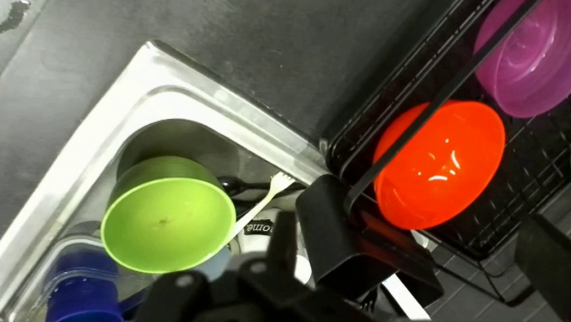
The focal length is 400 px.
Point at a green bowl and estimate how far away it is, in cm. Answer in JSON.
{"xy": [168, 223], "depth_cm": 51.1}
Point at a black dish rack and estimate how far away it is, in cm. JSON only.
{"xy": [430, 67], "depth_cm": 35.2}
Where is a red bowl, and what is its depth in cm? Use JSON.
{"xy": [437, 175], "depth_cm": 42.9}
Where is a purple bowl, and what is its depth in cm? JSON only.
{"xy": [538, 64], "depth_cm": 40.6}
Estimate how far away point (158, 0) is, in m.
0.29
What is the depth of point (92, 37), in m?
0.29
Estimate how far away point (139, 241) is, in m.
0.48
